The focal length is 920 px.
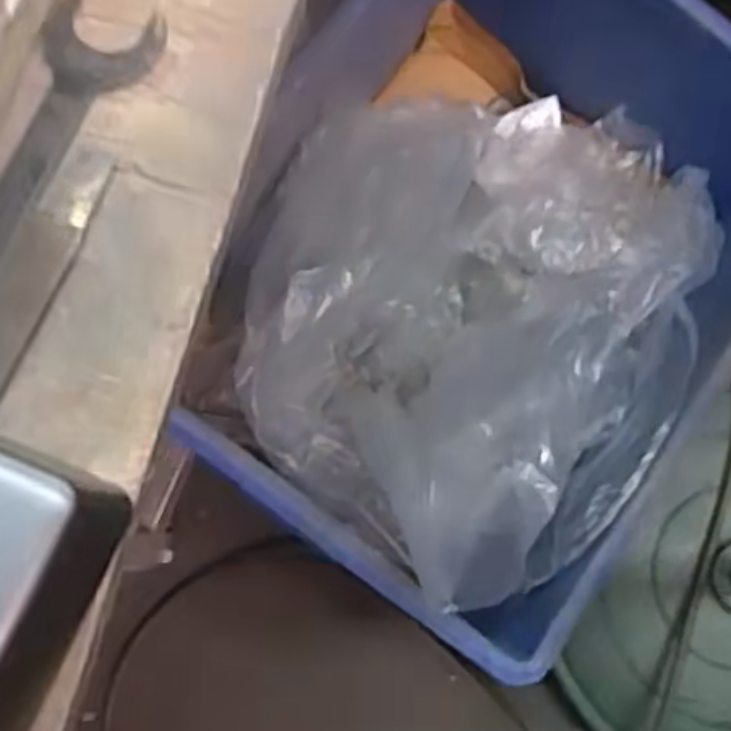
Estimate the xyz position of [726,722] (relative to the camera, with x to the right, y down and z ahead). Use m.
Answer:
(0.360, 0.354, 0.900)

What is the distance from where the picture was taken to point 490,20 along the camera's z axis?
90.5cm

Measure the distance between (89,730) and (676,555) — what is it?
2.068 ft

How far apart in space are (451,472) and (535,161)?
0.36 m

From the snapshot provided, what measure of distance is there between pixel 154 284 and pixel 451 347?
60.6 centimetres

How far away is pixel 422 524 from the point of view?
0.71 metres

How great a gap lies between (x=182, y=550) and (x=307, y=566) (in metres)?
0.13

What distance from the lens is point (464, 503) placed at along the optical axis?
0.71 m

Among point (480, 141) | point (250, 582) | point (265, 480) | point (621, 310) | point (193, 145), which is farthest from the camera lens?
point (250, 582)

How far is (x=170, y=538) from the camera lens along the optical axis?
98.9cm

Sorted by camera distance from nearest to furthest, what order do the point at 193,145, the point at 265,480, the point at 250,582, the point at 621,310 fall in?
the point at 193,145, the point at 265,480, the point at 621,310, the point at 250,582

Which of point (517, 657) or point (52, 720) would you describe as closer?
point (52, 720)

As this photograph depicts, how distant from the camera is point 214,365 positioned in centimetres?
88.5

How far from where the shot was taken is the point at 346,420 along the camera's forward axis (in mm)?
775

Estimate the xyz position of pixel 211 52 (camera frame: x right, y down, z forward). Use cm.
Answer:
(-5.3, -10.8, 31.9)

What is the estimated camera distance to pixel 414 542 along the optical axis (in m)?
0.71

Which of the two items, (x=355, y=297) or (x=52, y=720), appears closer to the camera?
(x=52, y=720)

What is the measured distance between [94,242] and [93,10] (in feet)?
0.28

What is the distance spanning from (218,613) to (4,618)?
0.80m

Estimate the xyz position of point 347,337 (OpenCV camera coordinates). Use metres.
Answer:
(-0.014, -0.025, 0.804)

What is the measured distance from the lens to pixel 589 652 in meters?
0.88

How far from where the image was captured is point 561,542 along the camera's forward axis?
2.328ft

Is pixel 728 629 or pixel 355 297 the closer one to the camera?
pixel 355 297
